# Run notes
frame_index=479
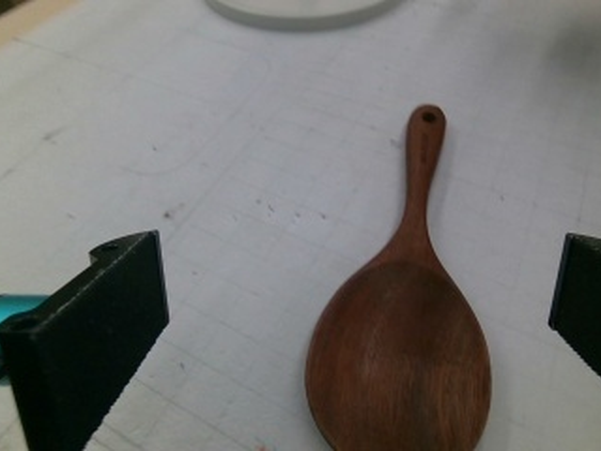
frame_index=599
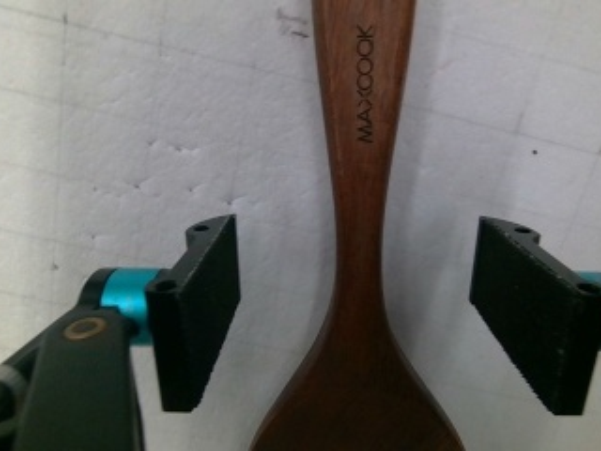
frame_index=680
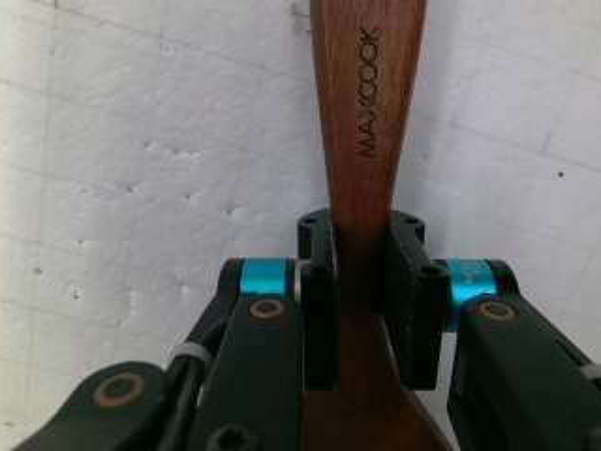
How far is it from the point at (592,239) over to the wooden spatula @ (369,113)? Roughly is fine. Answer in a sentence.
The vector from the point at (592,239) to the wooden spatula @ (369,113) has a length of 3 inches.
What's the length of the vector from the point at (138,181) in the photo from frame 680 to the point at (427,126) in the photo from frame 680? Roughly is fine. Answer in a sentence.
The point at (138,181) in the photo from frame 680 and the point at (427,126) in the photo from frame 680 sit about 3 inches from each other.
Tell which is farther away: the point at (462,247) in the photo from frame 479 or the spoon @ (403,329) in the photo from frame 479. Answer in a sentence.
Out of the point at (462,247) in the photo from frame 479 and the spoon @ (403,329) in the photo from frame 479, the one further from the camera is the point at (462,247) in the photo from frame 479.
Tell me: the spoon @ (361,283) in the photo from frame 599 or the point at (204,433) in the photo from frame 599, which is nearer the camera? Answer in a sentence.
Of the spoon @ (361,283) in the photo from frame 599 and the point at (204,433) in the photo from frame 599, the lower depth value goes to the spoon @ (361,283) in the photo from frame 599.
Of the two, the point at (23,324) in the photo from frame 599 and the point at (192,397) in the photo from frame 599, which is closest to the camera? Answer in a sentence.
For the point at (23,324) in the photo from frame 599 versus the point at (192,397) in the photo from frame 599, closer to the camera is the point at (192,397) in the photo from frame 599.
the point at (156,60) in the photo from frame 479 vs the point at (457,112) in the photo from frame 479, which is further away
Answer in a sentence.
Looking at the point at (156,60) in the photo from frame 479 and the point at (457,112) in the photo from frame 479, the one further back is the point at (156,60) in the photo from frame 479.
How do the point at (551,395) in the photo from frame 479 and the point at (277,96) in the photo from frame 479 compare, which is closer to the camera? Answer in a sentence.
Measured from the camera, the closer of the point at (551,395) in the photo from frame 479 and the point at (277,96) in the photo from frame 479 is the point at (551,395) in the photo from frame 479.
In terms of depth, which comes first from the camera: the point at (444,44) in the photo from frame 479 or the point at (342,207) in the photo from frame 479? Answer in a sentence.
Between the point at (444,44) in the photo from frame 479 and the point at (342,207) in the photo from frame 479, the lens is nearest to the point at (342,207) in the photo from frame 479.
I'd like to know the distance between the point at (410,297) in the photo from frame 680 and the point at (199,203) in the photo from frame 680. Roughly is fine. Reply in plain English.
Straight-line distance, the point at (410,297) in the photo from frame 680 to the point at (199,203) in the photo from frame 680: 2 inches.
